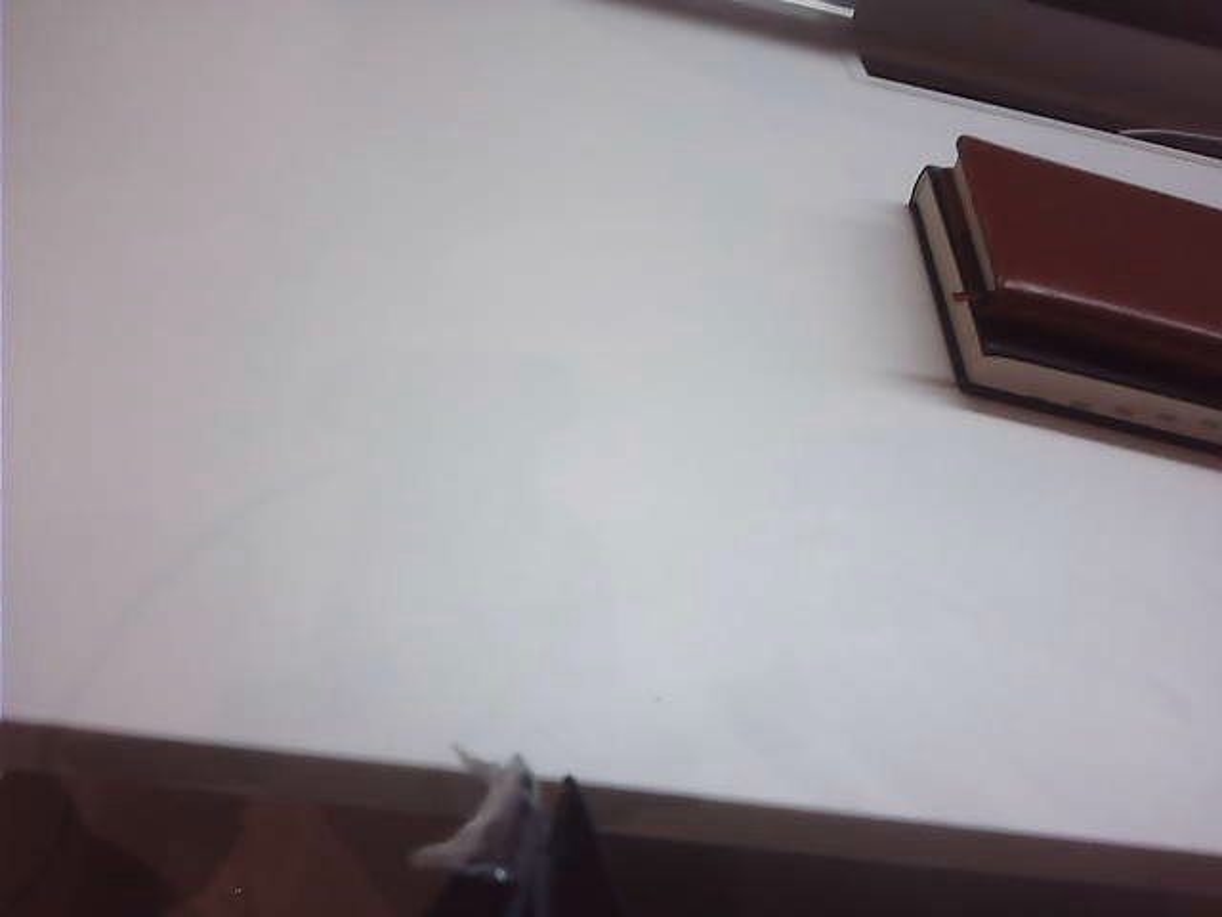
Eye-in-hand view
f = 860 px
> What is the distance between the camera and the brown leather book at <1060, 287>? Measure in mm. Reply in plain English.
I'd say 357mm.
